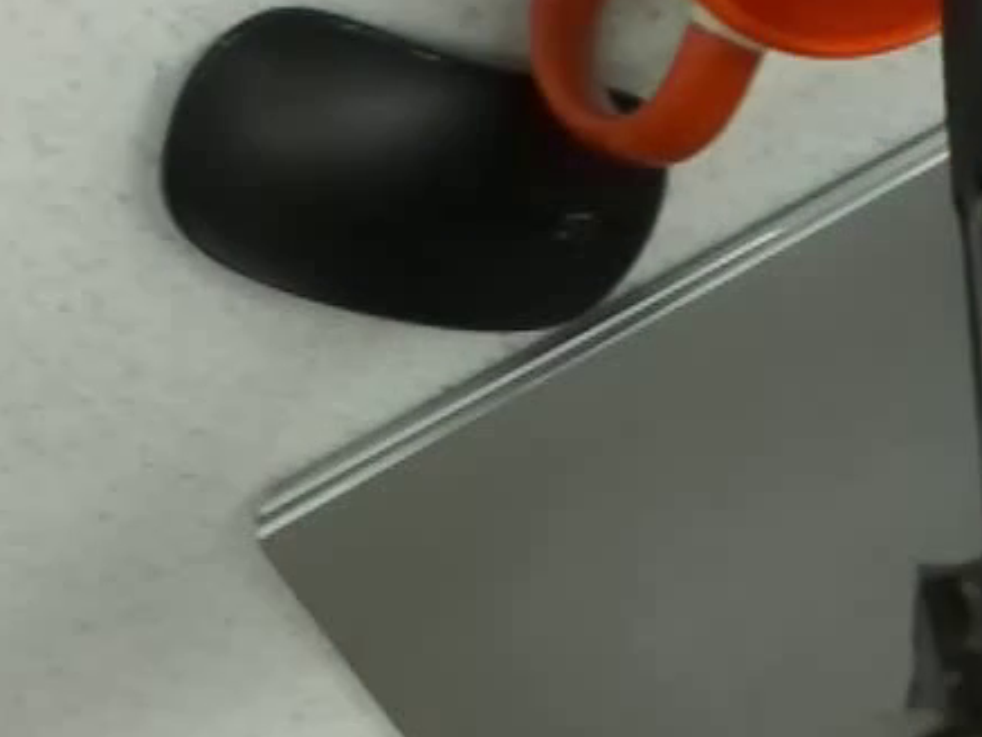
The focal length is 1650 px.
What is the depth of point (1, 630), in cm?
39.8
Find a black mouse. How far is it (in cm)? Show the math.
Pixel: (383, 185)
Edges: (175, 113), (640, 251)
Size in the image = √((640 - 175)² + (251 - 113)²) = 485 px
True size ≈ 10.6 cm
Depth = focal length · true size / size in the image = 1650 · 10.6 / 485 = 36.1 cm
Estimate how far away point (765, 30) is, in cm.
26.9
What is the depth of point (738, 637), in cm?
47.3
